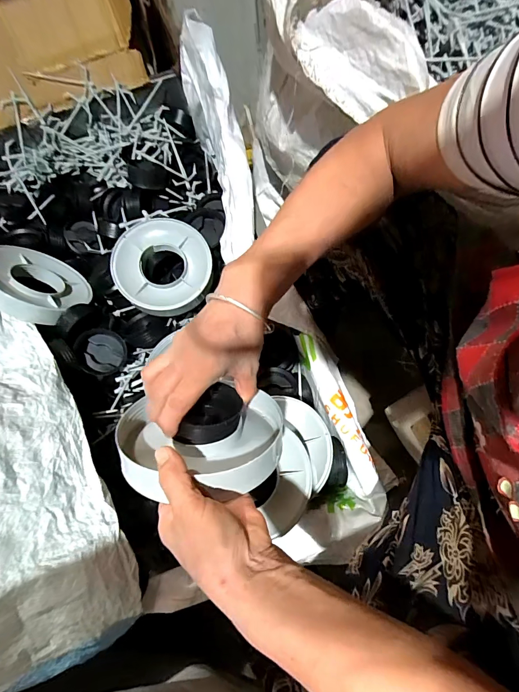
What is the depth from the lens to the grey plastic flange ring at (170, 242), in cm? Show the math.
Opposite edges: (109, 267), (212, 267)
Physical span across the view: about 16.8 cm
Span in pixels = 212 - 109 = 103 px
Focal length: about 340 px
Distance = focal length * physical span / span in pixels = 340 * 16.8 / 103 = 55.5 cm
